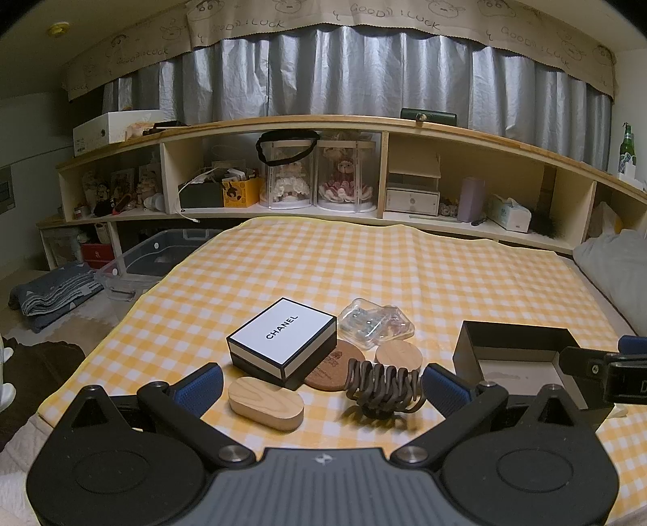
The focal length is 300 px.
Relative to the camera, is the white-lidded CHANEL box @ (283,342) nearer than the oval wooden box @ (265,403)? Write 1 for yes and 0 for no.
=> 0
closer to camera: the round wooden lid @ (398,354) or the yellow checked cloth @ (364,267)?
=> The round wooden lid is nearer.
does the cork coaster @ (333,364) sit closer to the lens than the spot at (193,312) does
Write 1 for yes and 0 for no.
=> 1
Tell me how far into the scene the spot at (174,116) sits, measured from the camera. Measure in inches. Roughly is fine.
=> Around 40 in.
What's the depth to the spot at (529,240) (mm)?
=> Approximately 756 mm.
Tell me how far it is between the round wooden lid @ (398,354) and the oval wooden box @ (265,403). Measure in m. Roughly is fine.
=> About 0.20 m, straight-line.
